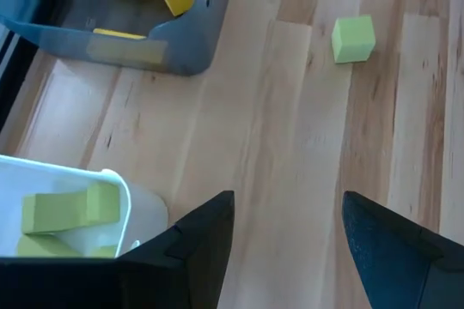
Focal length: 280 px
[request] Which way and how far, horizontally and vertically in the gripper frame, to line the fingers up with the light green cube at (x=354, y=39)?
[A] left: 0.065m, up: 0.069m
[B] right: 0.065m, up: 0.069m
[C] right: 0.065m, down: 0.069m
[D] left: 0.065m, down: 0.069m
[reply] B
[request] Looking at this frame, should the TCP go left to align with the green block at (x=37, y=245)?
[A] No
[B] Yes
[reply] B
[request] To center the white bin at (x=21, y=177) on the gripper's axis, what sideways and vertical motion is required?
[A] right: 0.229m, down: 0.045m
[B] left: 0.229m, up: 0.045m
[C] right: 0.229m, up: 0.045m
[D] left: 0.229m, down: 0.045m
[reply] D
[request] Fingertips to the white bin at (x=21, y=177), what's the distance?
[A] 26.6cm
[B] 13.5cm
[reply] A
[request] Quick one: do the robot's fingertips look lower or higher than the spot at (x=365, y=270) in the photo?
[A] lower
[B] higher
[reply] B
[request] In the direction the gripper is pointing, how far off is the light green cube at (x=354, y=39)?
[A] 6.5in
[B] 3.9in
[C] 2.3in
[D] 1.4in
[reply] A
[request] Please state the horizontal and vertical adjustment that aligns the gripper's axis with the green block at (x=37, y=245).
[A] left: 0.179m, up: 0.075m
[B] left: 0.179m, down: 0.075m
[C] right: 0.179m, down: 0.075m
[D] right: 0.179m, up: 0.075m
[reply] B
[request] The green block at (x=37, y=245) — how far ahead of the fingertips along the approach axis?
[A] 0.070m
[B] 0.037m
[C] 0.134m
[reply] A
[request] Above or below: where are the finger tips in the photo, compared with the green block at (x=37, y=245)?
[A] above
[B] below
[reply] A
